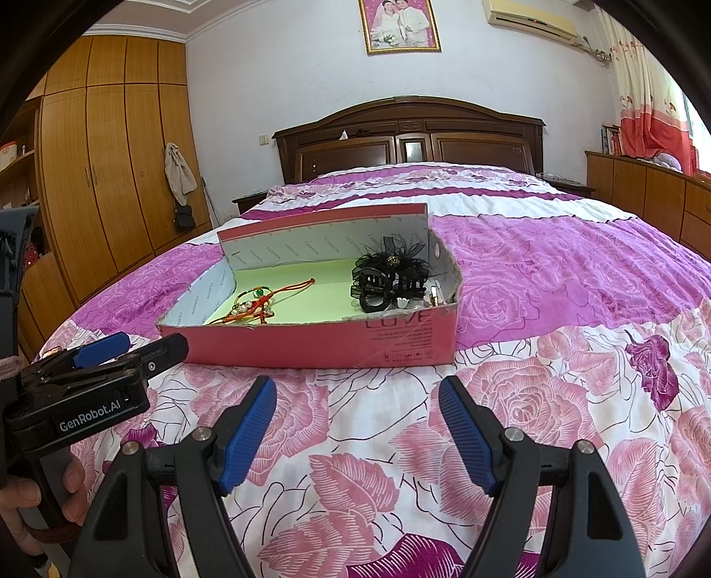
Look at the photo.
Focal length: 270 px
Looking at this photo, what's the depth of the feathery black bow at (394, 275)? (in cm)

Around 25.5 cm.

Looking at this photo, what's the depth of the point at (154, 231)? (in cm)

Around 163.3 cm.

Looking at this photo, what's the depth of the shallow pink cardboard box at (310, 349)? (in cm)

Around 19.5 cm.

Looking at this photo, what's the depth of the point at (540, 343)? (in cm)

Around 18.0 cm.

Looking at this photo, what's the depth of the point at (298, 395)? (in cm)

Around 18.8 cm.

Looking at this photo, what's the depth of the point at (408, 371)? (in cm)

Around 19.3 cm.

